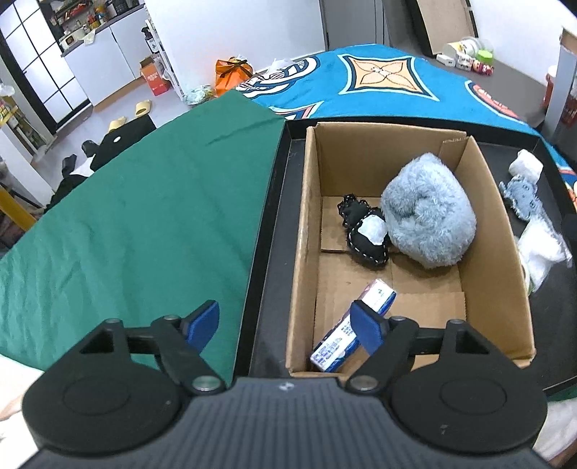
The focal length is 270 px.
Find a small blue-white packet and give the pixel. (338, 343)
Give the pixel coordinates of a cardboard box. (307, 224)
